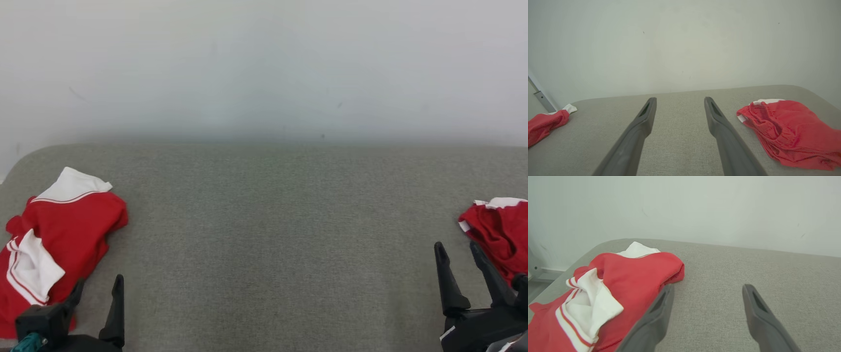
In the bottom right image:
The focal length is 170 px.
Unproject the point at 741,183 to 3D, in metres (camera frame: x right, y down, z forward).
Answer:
(0.174, -0.249, 0.523)

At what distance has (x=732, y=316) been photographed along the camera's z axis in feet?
0.824

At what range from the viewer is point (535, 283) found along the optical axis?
0.835m

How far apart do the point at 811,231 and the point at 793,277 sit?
13.96 inches

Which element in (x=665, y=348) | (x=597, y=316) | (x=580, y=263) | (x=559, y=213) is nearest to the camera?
(x=597, y=316)

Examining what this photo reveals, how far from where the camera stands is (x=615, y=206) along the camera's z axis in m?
0.629

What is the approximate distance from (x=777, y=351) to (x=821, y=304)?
0.950ft

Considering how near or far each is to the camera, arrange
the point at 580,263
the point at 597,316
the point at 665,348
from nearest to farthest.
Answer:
the point at 597,316, the point at 665,348, the point at 580,263

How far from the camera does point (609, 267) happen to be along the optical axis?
286 mm

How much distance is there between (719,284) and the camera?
31.1 cm

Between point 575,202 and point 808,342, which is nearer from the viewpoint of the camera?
point 808,342

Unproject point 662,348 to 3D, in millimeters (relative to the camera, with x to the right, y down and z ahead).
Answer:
(-29, 108, 219)

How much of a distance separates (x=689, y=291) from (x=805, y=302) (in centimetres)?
20.1

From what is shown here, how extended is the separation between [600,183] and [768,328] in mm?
674

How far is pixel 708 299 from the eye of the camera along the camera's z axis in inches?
11.05

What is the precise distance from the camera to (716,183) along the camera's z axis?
53.6cm

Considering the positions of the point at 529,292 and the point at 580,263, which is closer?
the point at 580,263

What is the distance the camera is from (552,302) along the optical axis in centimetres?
28.7

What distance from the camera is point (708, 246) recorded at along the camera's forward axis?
0.454m

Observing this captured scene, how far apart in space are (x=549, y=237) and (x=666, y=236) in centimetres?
48.0

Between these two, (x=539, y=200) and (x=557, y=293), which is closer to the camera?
(x=557, y=293)

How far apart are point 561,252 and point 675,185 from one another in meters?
0.564

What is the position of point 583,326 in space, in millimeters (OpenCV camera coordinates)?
(-107, 67, 190)
